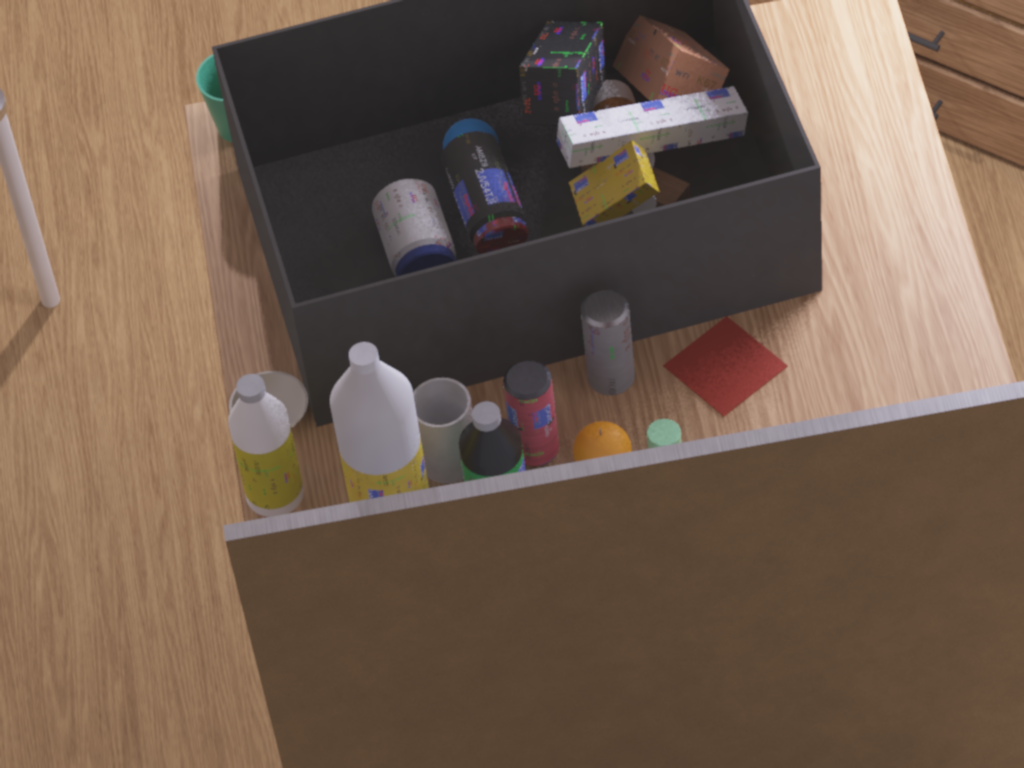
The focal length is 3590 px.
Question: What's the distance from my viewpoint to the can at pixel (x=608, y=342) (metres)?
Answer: 3.96 m.

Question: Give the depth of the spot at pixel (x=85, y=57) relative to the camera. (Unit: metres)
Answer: 5.69 m.

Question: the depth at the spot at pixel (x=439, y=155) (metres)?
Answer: 4.27 m.

